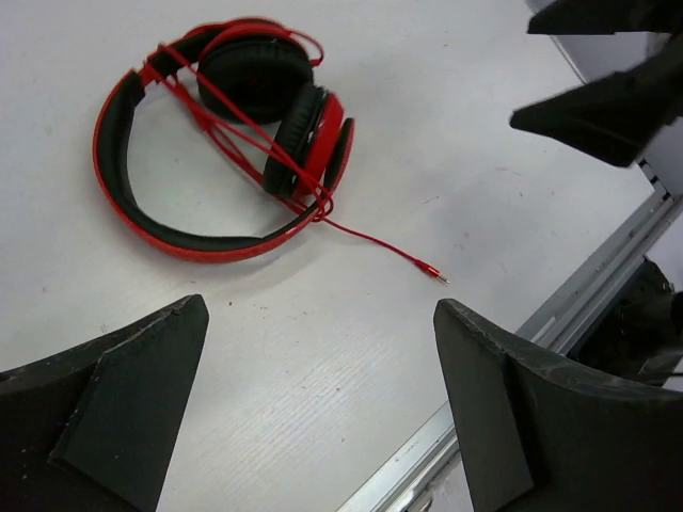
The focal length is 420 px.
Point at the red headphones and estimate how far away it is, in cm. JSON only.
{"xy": [254, 64], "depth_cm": 30.5}
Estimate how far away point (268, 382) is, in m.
0.32
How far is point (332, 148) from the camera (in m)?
0.31
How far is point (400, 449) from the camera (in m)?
0.34
